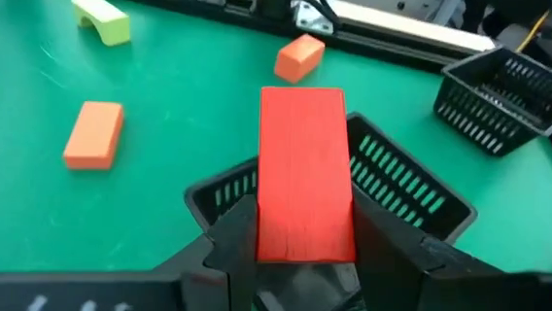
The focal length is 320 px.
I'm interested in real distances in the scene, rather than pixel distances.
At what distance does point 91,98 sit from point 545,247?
1.356 ft

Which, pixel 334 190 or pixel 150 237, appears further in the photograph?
pixel 150 237

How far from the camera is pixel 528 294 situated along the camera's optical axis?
3.8cm

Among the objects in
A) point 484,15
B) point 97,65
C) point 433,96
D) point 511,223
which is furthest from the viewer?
point 484,15

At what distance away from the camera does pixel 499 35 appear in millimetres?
2553

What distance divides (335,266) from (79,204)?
0.181 metres

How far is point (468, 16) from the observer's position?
8.058 ft

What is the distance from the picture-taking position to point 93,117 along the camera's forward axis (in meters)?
0.245

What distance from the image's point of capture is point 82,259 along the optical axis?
18.9 centimetres

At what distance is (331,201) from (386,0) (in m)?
3.444

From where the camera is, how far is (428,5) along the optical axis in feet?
10.223

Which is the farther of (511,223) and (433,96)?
(433,96)

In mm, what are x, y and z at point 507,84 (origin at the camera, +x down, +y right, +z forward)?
(-93, 301, 408)

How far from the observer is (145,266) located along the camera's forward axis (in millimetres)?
193

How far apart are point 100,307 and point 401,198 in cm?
23.4

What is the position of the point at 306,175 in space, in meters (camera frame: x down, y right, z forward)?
(0.006, 0.010, 0.102)

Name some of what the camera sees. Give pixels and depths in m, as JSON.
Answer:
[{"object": "red bar block", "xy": [304, 161], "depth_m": 0.104}]

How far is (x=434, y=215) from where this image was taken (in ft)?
0.726
